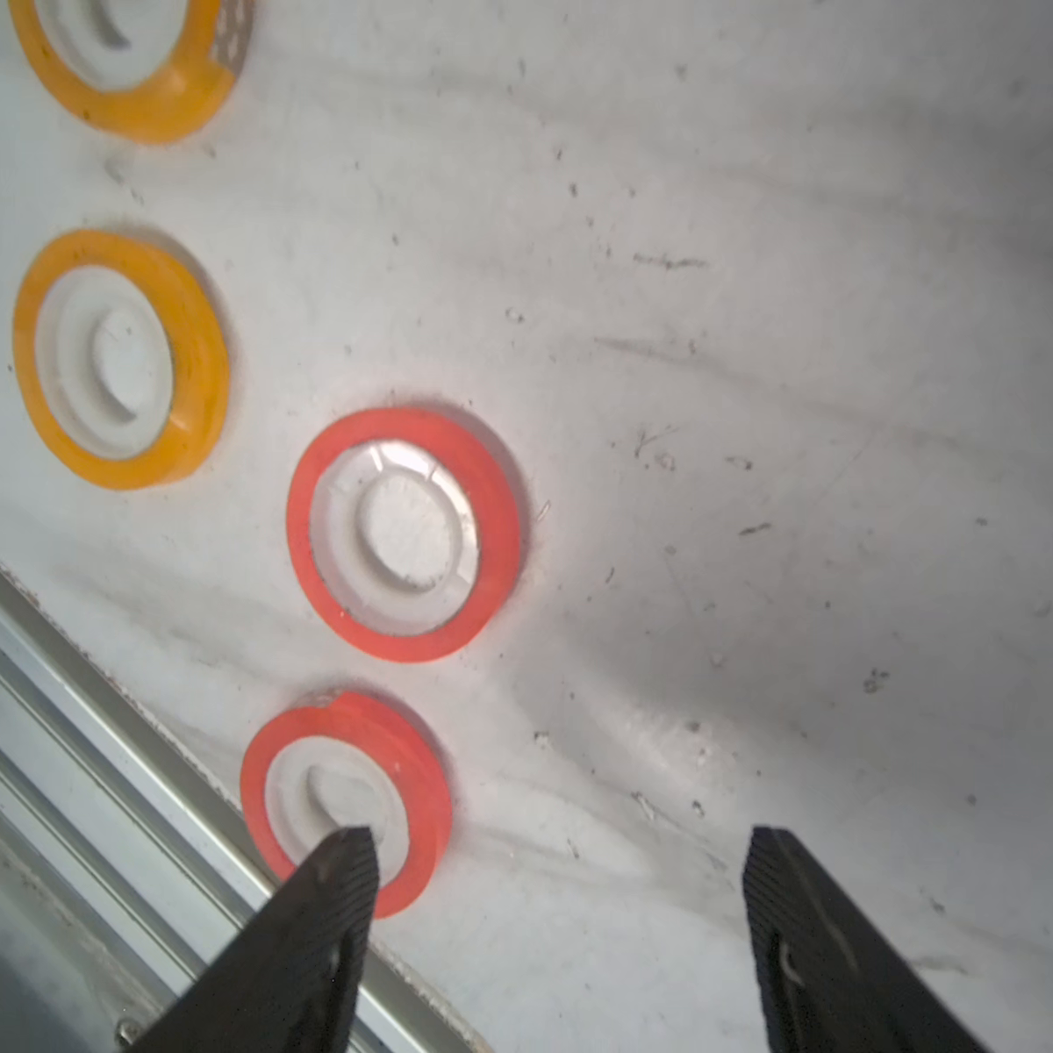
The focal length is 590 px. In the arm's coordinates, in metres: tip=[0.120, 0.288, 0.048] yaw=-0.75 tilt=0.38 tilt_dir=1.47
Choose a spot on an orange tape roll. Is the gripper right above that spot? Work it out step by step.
Orange tape roll: pixel (122, 363)
Where the gripper would land: (604, 747)
Offset right in the image: about -0.120 m
Offset up in the image: about 0.077 m
Image right, in the arm's axes = (cos(yaw), sin(yaw)) = (cos(-0.75), sin(-0.75)) = (0.732, -0.682)
Image up, in the arm's axes = (-sin(yaw), cos(yaw)) = (0.682, 0.732)
Move = offset right * image right + offset up * image up = -0.120 * (0.732, -0.682) + 0.077 * (0.682, 0.732) = (-0.035, 0.138) m
Goal = tip + move = (0.120, 0.288) + (-0.035, 0.138) = (0.085, 0.426) m
Distance to move = sqrt((-0.035)^2 + 0.138^2) = 0.142 m
Lined up (within 0.02 m)? 0.142 >= 0.02, so no
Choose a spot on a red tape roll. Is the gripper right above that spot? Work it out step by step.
Red tape roll: pixel (426, 429)
Where the gripper would land: (604, 747)
Offset right in the image: about -0.036 m
Offset up in the image: about 0.064 m
Image right, in the arm's axes = (cos(yaw), sin(yaw)) = (cos(-0.75), sin(-0.75)) = (0.732, -0.682)
Image up, in the arm's axes = (-sin(yaw), cos(yaw)) = (0.682, 0.732)
Move = offset right * image right + offset up * image up = -0.036 * (0.732, -0.682) + 0.064 * (0.682, 0.732) = (0.017, 0.071) m
Goal = tip + move = (0.120, 0.288) + (0.017, 0.071) = (0.137, 0.359) m
Distance to move = sqrt(0.017^2 + 0.071^2) = 0.073 m
Lined up (within 0.02 m)? 0.073 >= 0.02, so no
